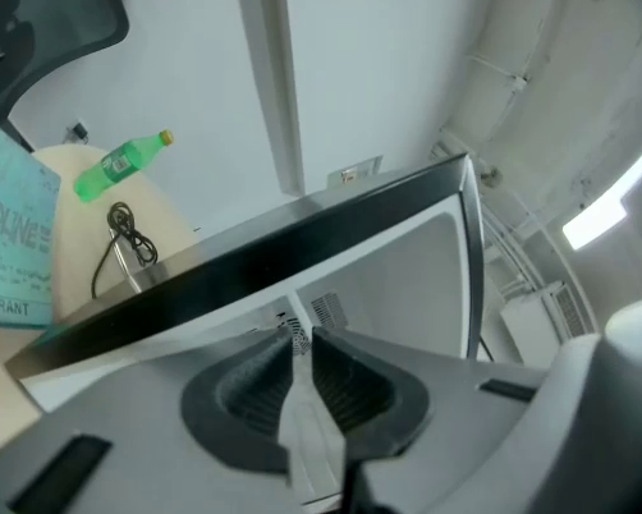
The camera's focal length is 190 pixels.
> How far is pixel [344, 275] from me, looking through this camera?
31.8 cm.
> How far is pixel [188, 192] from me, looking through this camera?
94.9 cm.
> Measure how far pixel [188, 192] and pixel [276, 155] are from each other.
58.6 cm.
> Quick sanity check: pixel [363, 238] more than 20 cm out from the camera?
No.
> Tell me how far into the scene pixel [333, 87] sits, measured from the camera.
71.9 cm.
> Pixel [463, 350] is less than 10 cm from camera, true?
No.
